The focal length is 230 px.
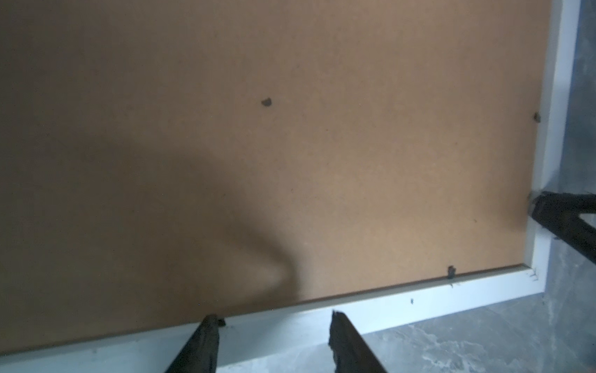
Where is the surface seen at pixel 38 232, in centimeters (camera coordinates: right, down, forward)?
(-10.2, 1.7, 8.2)

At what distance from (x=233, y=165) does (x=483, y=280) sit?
0.176 metres

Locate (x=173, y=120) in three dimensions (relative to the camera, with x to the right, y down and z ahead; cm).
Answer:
(-5.2, -2.6, 9.3)

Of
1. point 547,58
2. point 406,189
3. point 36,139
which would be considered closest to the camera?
point 36,139

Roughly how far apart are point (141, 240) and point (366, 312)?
12.0 centimetres

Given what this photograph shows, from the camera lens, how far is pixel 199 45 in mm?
96

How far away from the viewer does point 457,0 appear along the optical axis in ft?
0.452

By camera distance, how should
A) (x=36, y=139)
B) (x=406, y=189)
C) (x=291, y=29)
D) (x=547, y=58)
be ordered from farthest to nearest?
1. (x=547, y=58)
2. (x=406, y=189)
3. (x=291, y=29)
4. (x=36, y=139)

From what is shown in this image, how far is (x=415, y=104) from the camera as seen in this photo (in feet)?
0.442

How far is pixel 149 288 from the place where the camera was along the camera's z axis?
0.316ft

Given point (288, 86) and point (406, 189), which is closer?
point (288, 86)

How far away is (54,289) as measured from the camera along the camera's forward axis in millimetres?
86

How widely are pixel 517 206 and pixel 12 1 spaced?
276 mm

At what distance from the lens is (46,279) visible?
0.085 m

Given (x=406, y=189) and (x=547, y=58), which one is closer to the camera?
(x=406, y=189)

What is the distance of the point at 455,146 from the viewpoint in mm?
147

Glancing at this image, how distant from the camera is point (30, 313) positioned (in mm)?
84

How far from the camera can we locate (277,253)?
116 mm

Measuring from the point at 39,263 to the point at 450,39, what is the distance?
222 mm

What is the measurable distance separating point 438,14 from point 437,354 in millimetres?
209

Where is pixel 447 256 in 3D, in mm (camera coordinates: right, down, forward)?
(93, 41, 154)

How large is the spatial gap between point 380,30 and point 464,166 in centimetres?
9.0

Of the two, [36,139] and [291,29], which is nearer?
[36,139]
